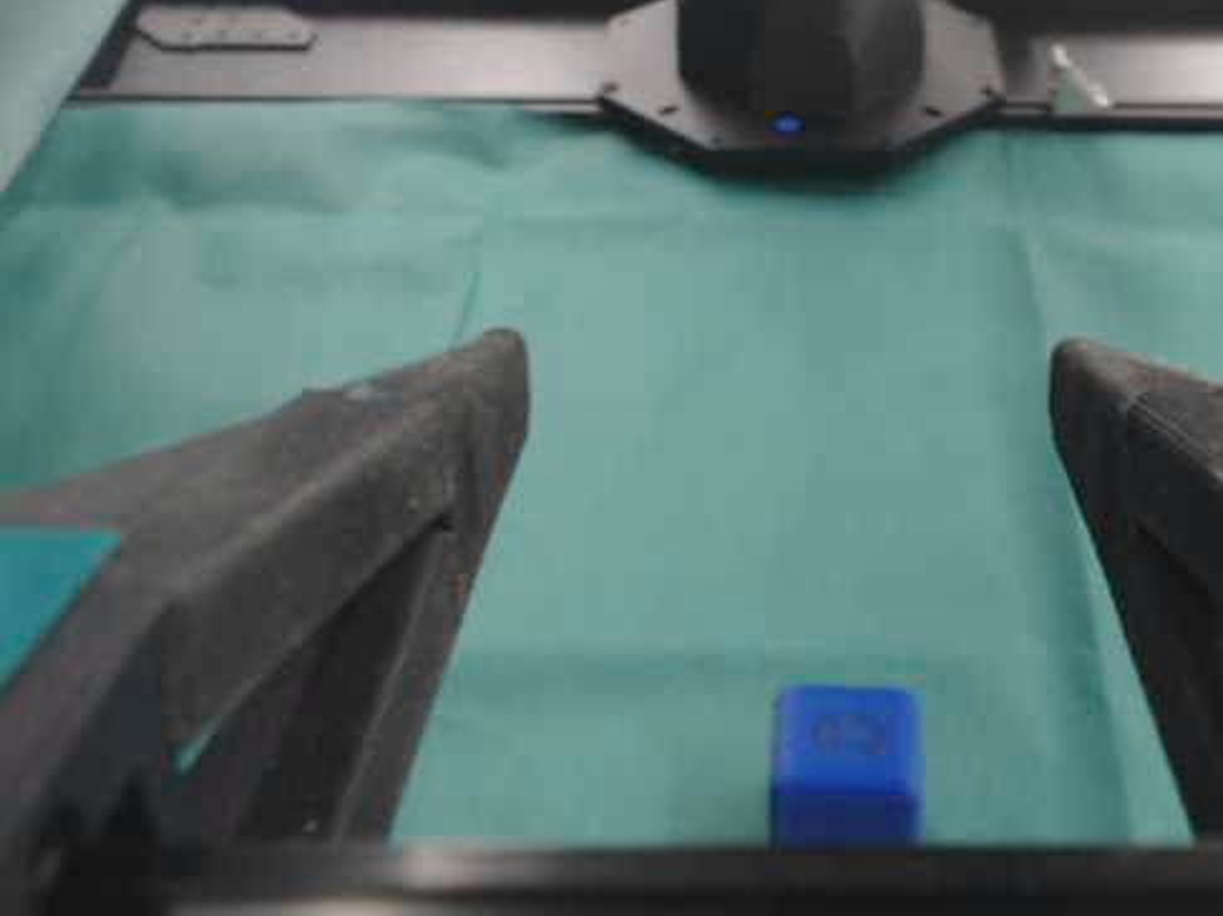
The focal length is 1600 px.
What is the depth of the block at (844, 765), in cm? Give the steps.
True span ≈ 3.8 cm
Edge pixels: (771, 765), (922, 765)
Apparent span = 922 − 771 = 151 px
Distance from the camera = focal length × true span / apparent span = 1600 × 3.8 / 151 = 40.3 cm
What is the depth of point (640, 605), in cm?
50.8
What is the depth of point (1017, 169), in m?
0.738
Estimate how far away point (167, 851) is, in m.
0.087
